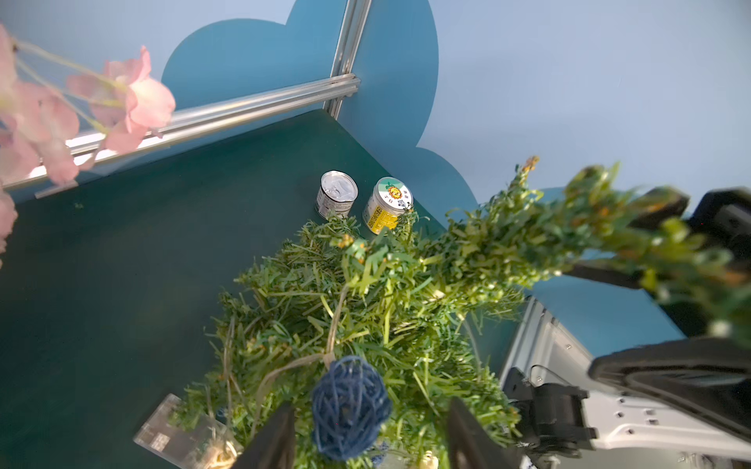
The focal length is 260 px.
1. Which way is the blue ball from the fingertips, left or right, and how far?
0.3in left
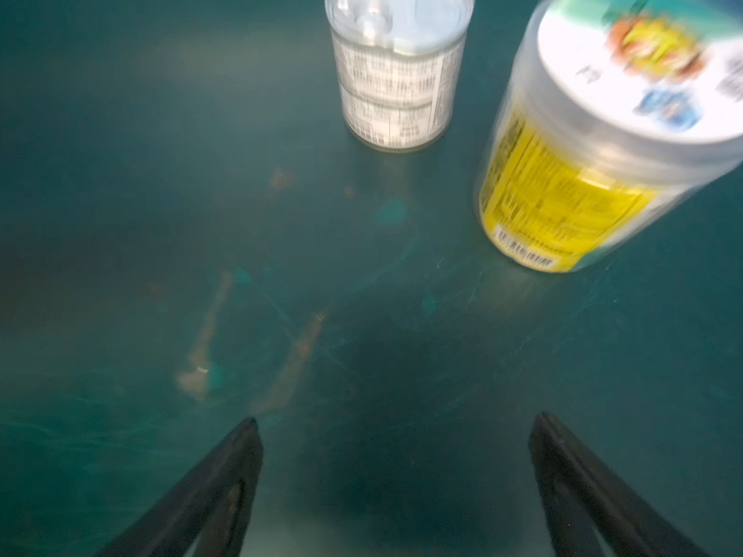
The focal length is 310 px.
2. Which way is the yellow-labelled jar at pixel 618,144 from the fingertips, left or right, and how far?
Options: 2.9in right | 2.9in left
2.9in right
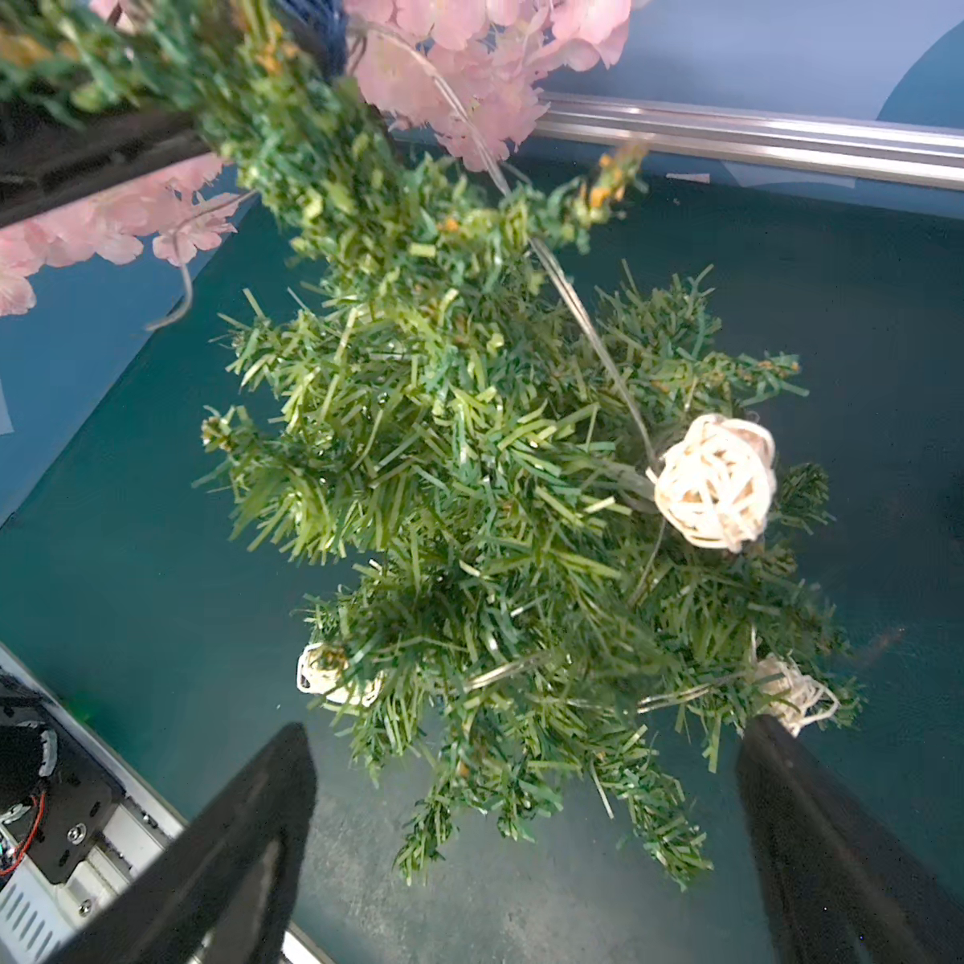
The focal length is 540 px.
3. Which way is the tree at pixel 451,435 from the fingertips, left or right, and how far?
0.7in left
